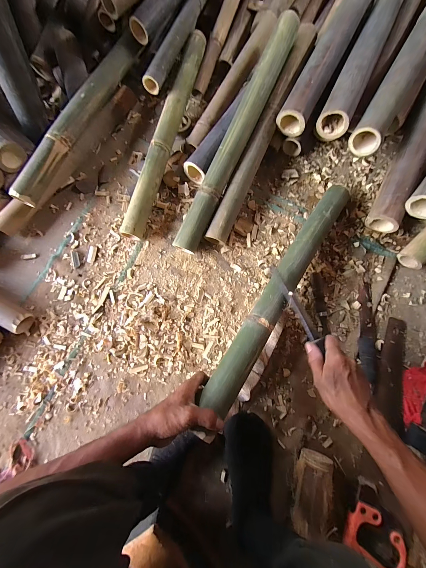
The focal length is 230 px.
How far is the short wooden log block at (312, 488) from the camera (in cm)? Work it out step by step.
Opposite edges: (316, 451), (308, 538)
Physical size: about 17.9 cm
Apparent size = sqrt((316 - 308)^2 + (538 - 451)^2) = 87 px
Depth = focal length * physical size / apparent size = 230 * 17.9 / 87 = 47.3 cm
